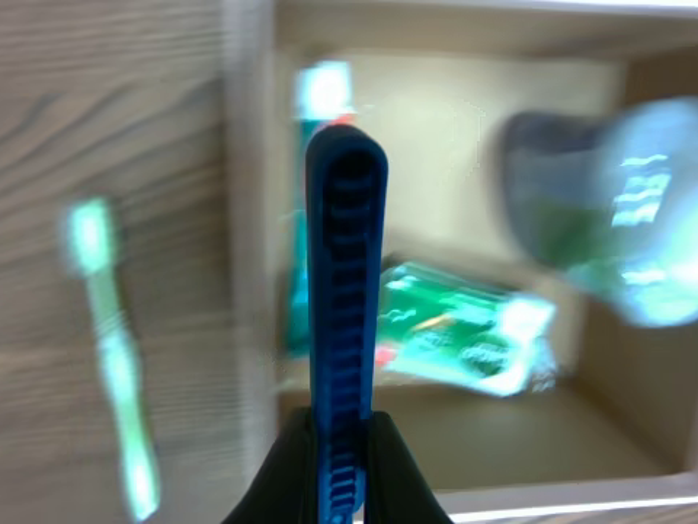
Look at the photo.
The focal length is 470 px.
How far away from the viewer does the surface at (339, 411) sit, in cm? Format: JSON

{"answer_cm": 8.2}

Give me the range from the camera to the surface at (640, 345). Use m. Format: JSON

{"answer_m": 0.229}

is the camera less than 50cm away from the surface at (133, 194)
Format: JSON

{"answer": true}

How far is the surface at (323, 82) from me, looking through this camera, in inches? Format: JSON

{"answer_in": 9.0}

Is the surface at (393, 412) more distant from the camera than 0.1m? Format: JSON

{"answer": true}

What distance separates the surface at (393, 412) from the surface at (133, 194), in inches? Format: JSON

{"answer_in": 6.8}

